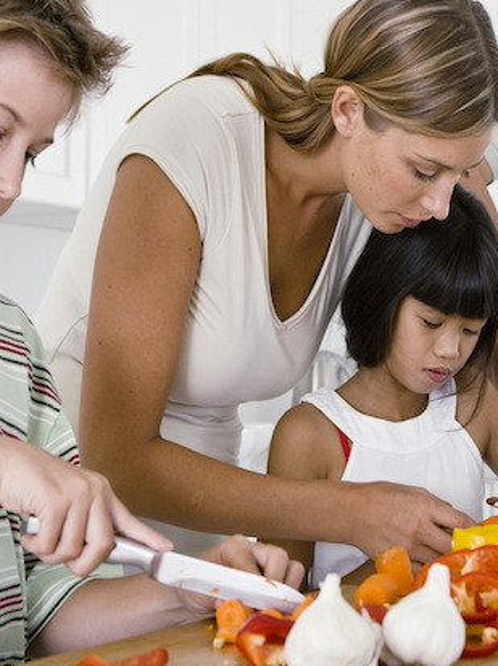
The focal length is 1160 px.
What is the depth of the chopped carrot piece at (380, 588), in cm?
92.0
